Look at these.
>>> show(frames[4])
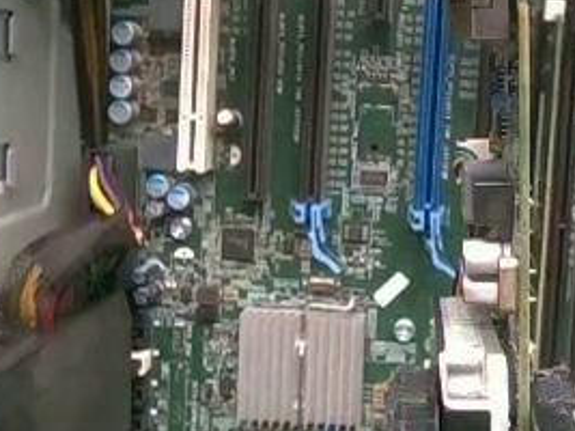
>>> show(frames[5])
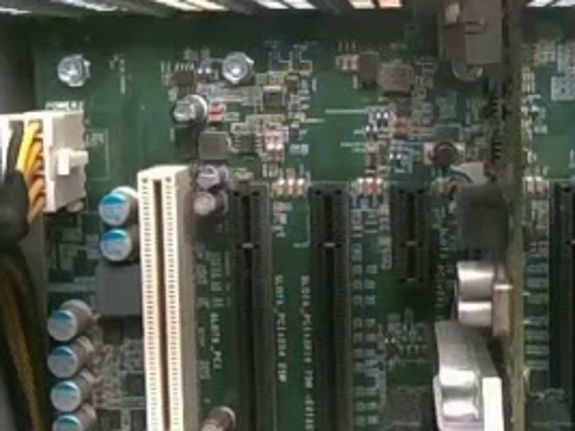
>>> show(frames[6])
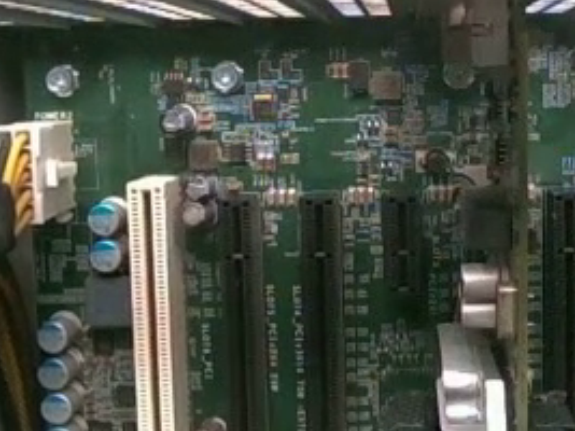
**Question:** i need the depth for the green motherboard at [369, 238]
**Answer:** 0.219 m.

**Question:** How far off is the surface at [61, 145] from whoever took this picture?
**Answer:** 0.218 m.

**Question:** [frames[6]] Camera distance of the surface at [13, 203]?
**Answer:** 0.192 m.

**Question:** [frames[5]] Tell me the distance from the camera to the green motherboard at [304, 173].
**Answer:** 0.221 m.

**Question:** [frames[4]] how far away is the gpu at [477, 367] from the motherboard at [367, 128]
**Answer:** 0.171 m.

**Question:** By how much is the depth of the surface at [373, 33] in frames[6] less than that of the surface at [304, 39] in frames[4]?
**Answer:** 0.087 m.

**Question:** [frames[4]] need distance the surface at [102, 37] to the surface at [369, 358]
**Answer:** 0.147 m.

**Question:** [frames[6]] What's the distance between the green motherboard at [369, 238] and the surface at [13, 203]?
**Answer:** 0.083 m.

